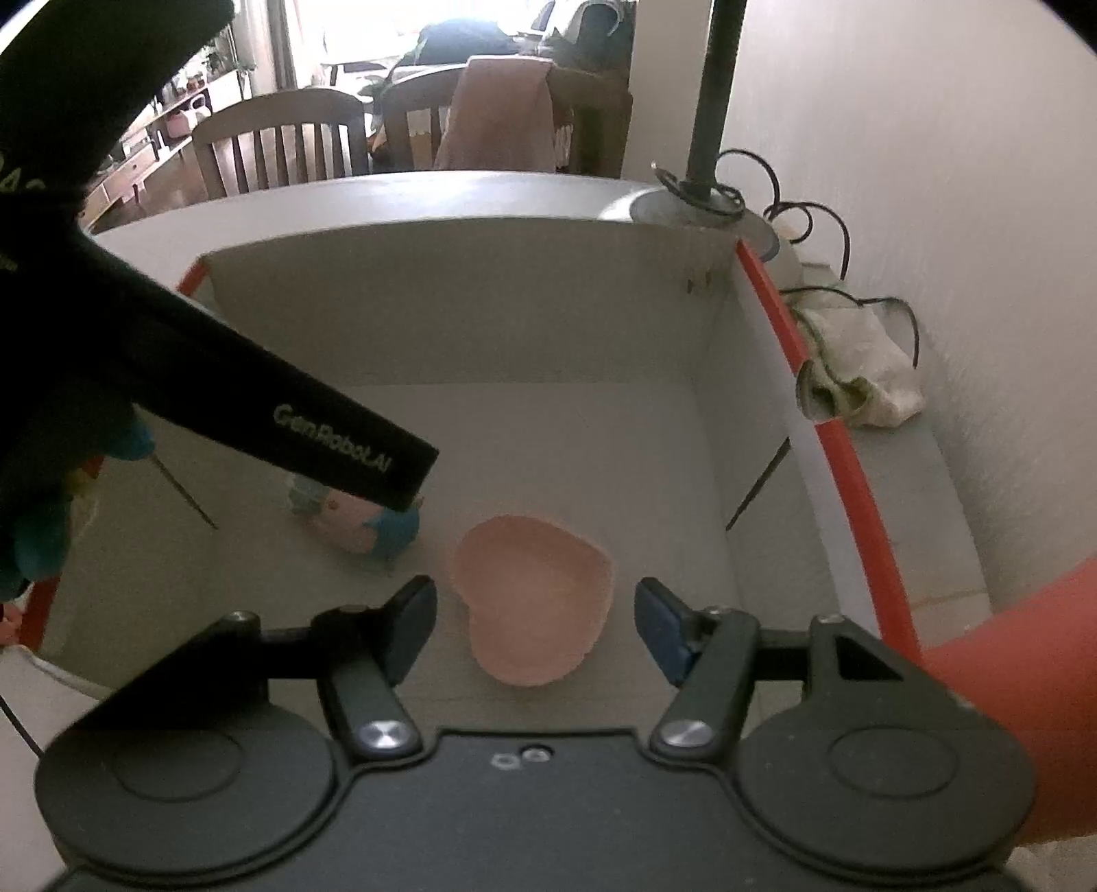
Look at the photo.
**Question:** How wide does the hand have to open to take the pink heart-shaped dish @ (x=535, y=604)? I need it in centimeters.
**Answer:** 6.6 cm

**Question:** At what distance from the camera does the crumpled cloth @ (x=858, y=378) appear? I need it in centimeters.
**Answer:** 28.5 cm

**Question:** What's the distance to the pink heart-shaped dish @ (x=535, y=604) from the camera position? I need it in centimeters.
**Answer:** 20.1 cm

